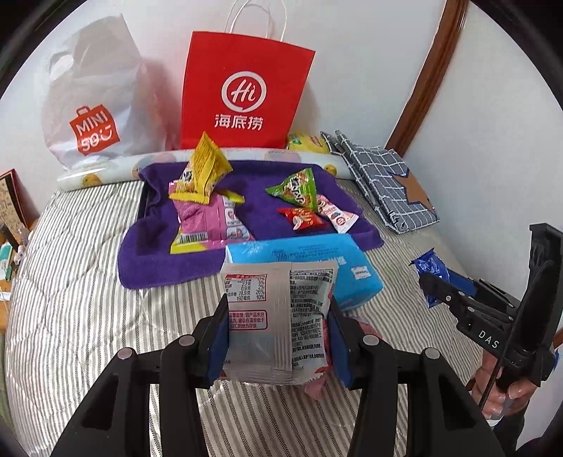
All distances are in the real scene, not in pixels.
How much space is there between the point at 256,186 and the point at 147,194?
18.6 centimetres

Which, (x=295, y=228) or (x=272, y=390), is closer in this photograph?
(x=272, y=390)

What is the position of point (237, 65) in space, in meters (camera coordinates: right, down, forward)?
(-0.070, -0.313, 0.278)

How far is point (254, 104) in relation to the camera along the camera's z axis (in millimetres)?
348

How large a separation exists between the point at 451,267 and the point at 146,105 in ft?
2.35

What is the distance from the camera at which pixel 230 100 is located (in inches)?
12.97

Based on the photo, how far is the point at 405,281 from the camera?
31.3cm

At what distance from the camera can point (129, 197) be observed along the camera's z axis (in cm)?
29.3

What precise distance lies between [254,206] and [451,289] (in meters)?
0.29

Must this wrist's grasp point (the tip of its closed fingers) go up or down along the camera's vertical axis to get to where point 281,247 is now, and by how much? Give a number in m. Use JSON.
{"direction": "up", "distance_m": 0.032}

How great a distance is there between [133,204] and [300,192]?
0.27 m

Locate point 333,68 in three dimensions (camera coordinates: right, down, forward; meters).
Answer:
(0.143, -0.448, 0.400)

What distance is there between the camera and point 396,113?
21.70 inches

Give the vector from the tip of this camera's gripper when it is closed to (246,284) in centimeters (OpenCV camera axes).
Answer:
(-1.4, -1.6, -3.3)

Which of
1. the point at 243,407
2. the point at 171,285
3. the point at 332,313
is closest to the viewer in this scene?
the point at 332,313

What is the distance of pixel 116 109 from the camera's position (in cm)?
22.5

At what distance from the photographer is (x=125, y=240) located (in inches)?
7.64

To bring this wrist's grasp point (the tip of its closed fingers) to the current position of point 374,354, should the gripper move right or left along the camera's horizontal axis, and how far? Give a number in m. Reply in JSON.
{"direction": "right", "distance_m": 0.035}

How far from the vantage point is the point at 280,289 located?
0.10m

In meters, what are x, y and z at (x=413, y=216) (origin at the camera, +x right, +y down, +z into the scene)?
(0.317, -0.066, 0.428)

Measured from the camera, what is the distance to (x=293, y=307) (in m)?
0.10

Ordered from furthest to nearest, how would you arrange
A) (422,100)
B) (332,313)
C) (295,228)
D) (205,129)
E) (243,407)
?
(422,100) → (205,129) → (295,228) → (243,407) → (332,313)

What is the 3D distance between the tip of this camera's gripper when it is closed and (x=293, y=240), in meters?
0.10

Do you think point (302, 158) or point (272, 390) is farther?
point (302, 158)

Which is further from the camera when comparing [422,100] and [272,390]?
[422,100]

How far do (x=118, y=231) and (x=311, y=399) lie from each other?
0.32m

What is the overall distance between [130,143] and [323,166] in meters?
0.40
